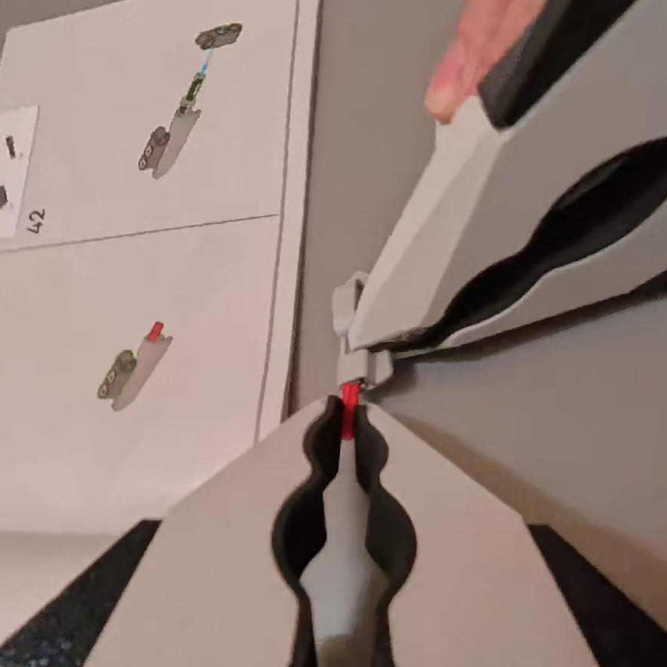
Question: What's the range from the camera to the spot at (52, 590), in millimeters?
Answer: That's 144 millimeters.

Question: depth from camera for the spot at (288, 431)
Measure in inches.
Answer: Looks like 4.7 inches.

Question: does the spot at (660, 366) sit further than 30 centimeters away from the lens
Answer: No.

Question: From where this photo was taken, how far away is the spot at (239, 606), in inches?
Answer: The depth is 3.0 inches.

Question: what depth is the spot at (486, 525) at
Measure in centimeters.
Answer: Its depth is about 9.1 centimeters.

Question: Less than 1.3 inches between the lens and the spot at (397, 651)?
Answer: No.

